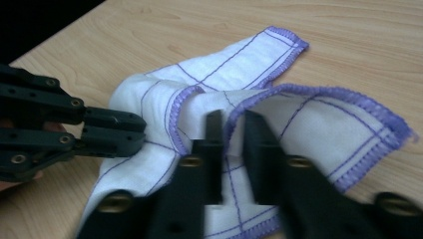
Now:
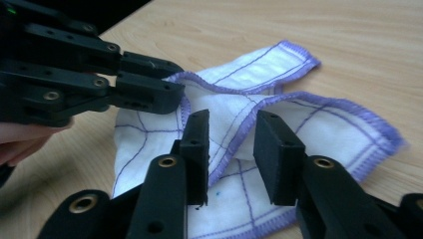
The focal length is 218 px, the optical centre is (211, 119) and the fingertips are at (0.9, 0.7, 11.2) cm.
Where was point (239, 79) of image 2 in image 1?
[227, 76]
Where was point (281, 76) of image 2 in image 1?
[268, 70]
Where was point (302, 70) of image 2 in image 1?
[290, 57]
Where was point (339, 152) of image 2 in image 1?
[335, 147]
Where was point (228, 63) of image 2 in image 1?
[214, 53]
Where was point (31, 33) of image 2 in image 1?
out of view
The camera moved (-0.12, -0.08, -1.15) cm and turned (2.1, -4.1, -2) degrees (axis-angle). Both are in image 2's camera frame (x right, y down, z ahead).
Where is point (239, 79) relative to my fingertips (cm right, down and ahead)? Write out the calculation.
Match in image 1: (227, 76)
Lens distortion: small
Corrected for the turn = (227, 76) rotated by (-2.1, 4.1, 2) degrees = (244, 85)
Disparity in y = 85 − 79 = 6 px, too small to triangulate
Estimated depth ≈ 20.4 cm
Right of the camera = (x − centre x) × depth ÷ focal length = (239 − 211) × 20.4 ÷ 218 = 2.6 cm
Down from the camera = (y − centre y) × depth ÷ focal length = (79 − 119) × 20.4 ÷ 218 = -3.7 cm
Offset = (right, down, depth) − fingertips = (2.6, -3.7, 20.4) − (0.9, 0.7, 11.2) = (1.7, -4.4, 9.2) cm
Is that point where the fingertips would close? no
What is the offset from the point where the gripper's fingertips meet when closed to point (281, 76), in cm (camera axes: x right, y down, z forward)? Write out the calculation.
Match in image 1: (268, 70)
Lens distortion: small
Corrected for the turn = (268, 70) rotated by (-2.1, 4.1, 2) degrees = (286, 80)
Disparity in x = 286 − 281 = 5 px, too small to triangulate
Estimated depth ≈ 19.7 cm
Right of the camera = (x − centre x) × depth ÷ focal length = (281 − 211) × 19.7 ÷ 218 = 6.3 cm
Down from the camera = (y − centre y) × depth ÷ focal length = (76 − 119) × 19.7 ÷ 218 = -3.9 cm
Offset = (right, down, depth) − fingertips = (6.3, -3.9, 19.7) − (0.9, 0.7, 11.2) = (5.4, -4.6, 8.5) cm
Is that point where the fingertips would close? no
